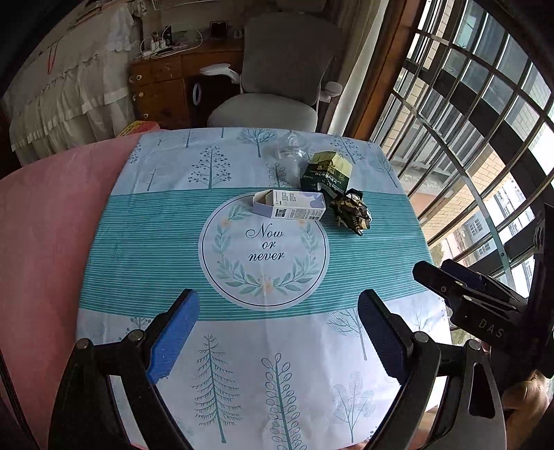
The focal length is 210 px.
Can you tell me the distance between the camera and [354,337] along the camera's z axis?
0.874 feet

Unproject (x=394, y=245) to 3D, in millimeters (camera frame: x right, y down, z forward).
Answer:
(221, 22, 356)

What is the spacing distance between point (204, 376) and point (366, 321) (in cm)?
22.8

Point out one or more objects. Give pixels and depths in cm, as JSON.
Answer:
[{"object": "tablecloth", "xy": [146, 249], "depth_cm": 29.4}]

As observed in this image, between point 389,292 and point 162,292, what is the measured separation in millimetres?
351

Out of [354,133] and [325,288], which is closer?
[325,288]

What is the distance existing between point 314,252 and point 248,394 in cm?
23.1

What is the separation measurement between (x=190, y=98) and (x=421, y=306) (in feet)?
4.849

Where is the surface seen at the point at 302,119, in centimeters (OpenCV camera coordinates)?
(12.2, -53.5, 88.4)

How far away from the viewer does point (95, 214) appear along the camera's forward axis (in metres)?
0.447

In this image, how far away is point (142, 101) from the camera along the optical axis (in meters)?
0.954

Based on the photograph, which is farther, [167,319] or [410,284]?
[410,284]

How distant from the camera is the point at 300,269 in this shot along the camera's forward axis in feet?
1.024

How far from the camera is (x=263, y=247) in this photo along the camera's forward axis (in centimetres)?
32.3

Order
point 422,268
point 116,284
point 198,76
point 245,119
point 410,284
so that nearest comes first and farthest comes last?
point 422,268 → point 116,284 → point 410,284 → point 245,119 → point 198,76

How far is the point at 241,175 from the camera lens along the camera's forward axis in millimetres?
392

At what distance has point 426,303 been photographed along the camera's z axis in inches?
11.91

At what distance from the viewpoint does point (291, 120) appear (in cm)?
85.6
